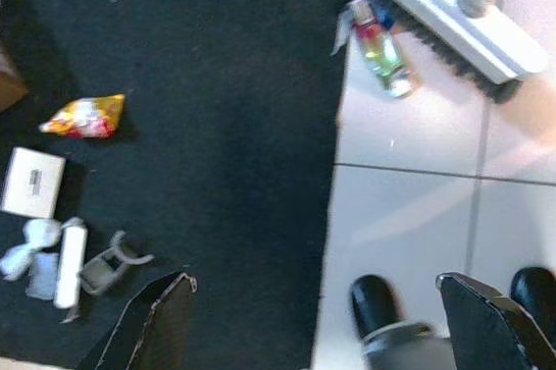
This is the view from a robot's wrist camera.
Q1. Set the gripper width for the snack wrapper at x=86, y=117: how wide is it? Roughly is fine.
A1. Best guess: 6 centimetres.

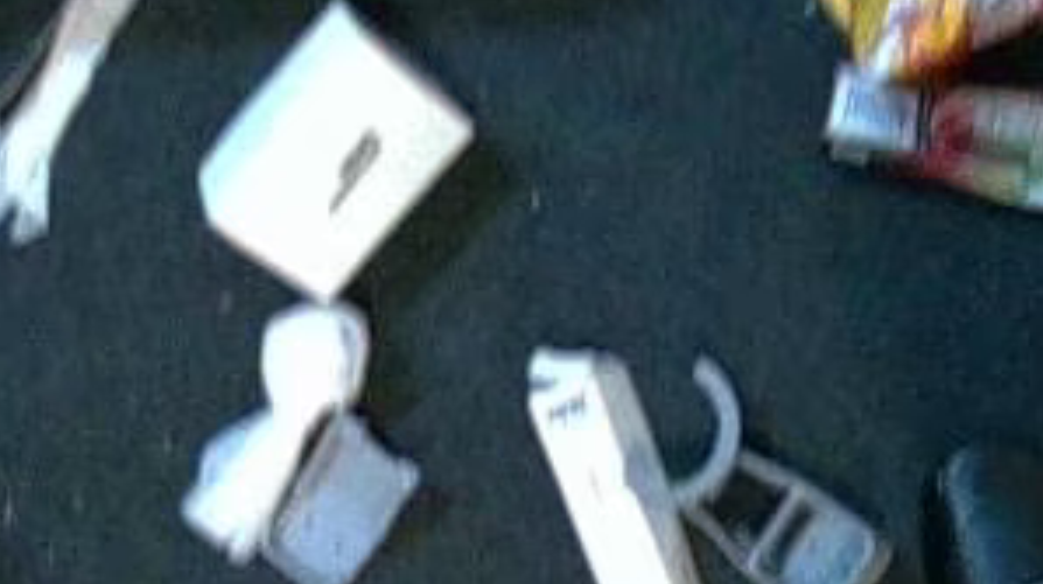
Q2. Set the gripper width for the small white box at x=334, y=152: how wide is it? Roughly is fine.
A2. Best guess: 10 centimetres.

